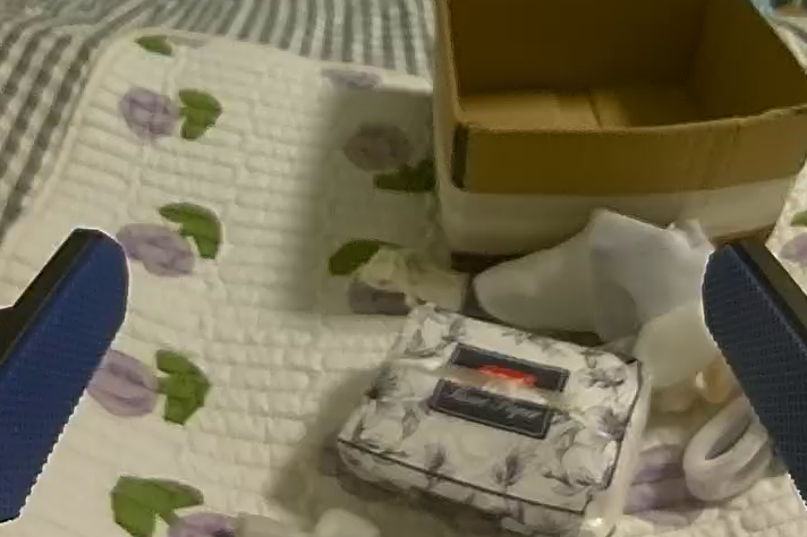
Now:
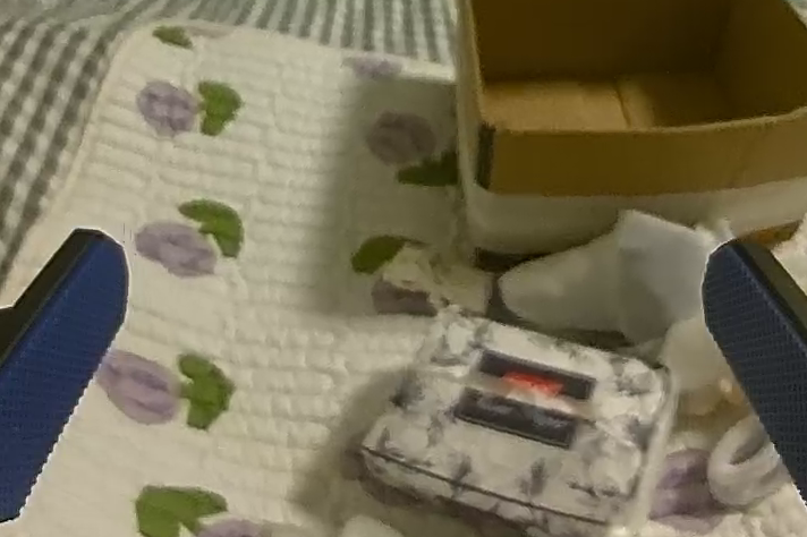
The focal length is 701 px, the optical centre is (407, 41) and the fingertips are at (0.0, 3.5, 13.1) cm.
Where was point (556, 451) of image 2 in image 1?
[530, 441]
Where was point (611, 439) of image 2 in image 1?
[585, 429]
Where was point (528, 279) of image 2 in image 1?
[503, 278]
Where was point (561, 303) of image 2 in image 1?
[536, 302]
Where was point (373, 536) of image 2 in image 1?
[348, 528]
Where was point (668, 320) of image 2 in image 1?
[641, 317]
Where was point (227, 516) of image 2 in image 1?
[203, 508]
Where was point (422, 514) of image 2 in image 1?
[398, 509]
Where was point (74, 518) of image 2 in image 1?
[52, 509]
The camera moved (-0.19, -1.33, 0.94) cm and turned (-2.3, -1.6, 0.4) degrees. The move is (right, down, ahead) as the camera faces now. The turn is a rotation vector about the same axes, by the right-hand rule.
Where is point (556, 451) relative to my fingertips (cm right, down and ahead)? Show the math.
Same point in image 1: (530, 441)
Lens distortion: too large to triangulate
Estimated depth ≈ 23.7 cm
Right of the camera ≈ 5.9 cm
Down from the camera ≈ 16.1 cm
From the fingertips = (right, down, depth) - fingertips = (5.9, 16.1, 23.7) - (0.0, 3.5, 13.1) = (5.9, 12.6, 10.6) cm
Between the fingers? no
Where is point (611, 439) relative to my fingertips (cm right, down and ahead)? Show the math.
Same point in image 1: (585, 429)
Lens distortion: too large to triangulate
Estimated depth ≈ 23.6 cm
Right of the camera ≈ 8.1 cm
Down from the camera ≈ 15.7 cm
From the fingertips = (right, down, depth) - fingertips = (8.1, 15.7, 23.6) - (0.0, 3.5, 13.1) = (8.1, 12.2, 10.5) cm
Between the fingers? no
